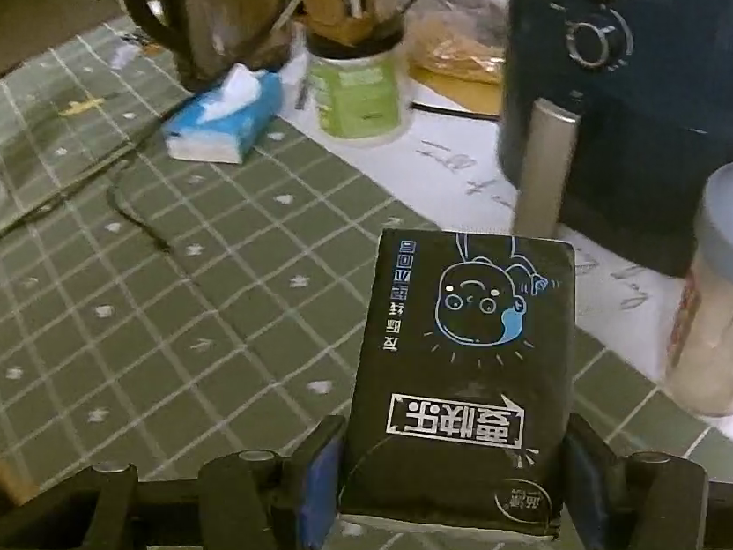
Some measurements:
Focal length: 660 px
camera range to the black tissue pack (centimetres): 13.6
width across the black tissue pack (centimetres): 4.5
